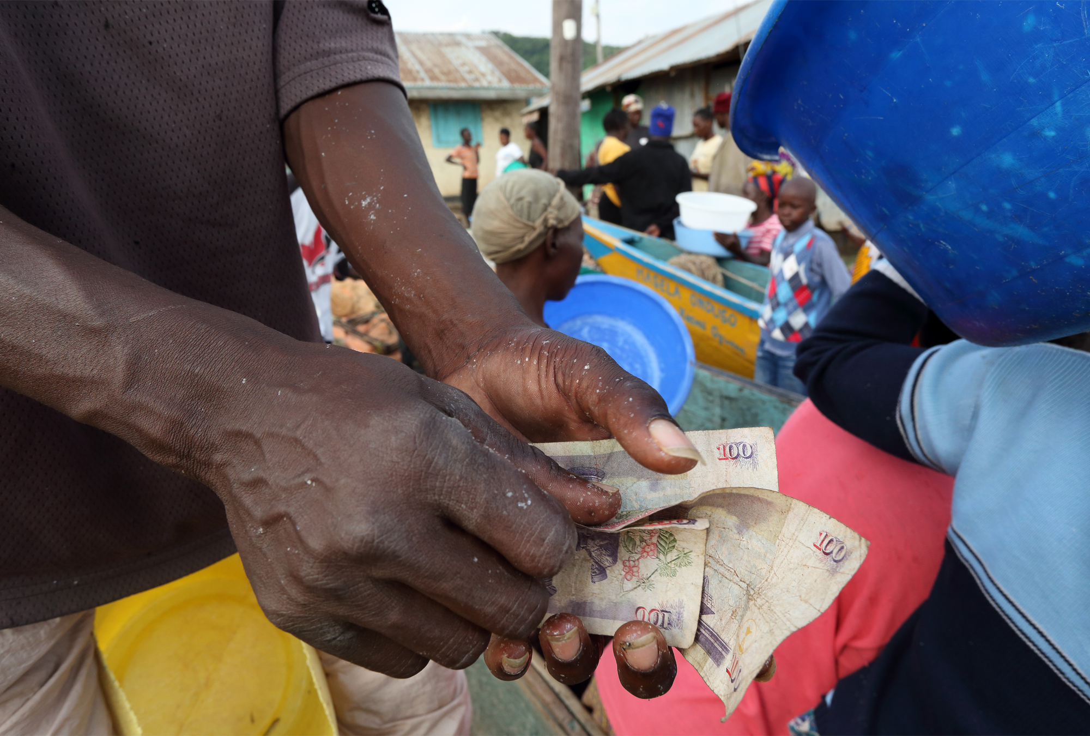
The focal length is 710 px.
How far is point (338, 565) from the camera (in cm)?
47.6
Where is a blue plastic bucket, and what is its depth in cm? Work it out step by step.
Position in the image: (630, 331)
Edge pixels: (571, 290), (692, 376)
Size in the image = sqrt((692 - 571)**2 + (376 - 290)**2) = 148 px
Real size ~ 36.0 cm
Depth = focal length * real size / size in the image = 710 * 36.0 / 148 = 172.7 cm
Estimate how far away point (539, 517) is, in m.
0.51
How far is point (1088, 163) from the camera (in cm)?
51.8
